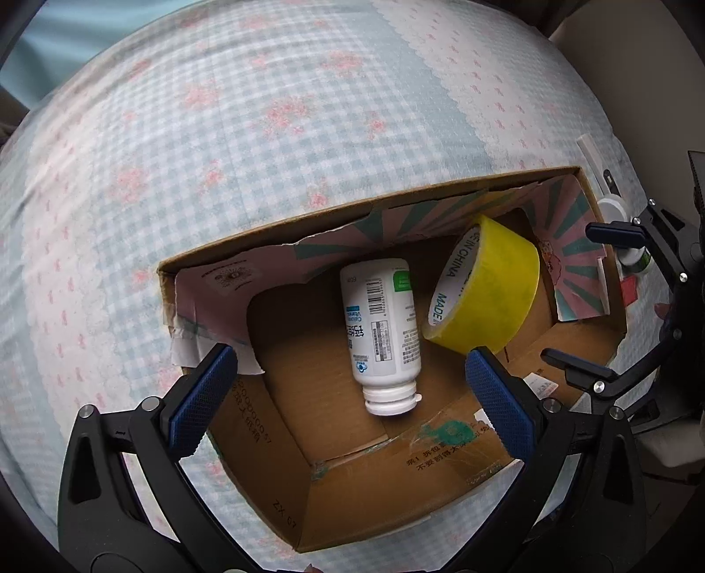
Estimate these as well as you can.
Question: Which of the spot at (264, 267) or the spot at (227, 258) is the shorter distance from the camera?
(a) the spot at (227, 258)
(b) the spot at (264, 267)
Answer: (a)

Question: The spot at (525, 215) vs the spot at (261, 276): is the first one farther from the camera?
(a) No
(b) Yes
Answer: (b)

Question: Tell me how far into the scene the spot at (369, 366) sits, measured from the camera.
(a) 11.9 inches
(b) 6.6 inches
Answer: (b)

Question: Looking at this photo, would you say the spot at (274, 403) is nearer to the camera than the spot at (362, 78)?
(a) No
(b) Yes
Answer: (b)

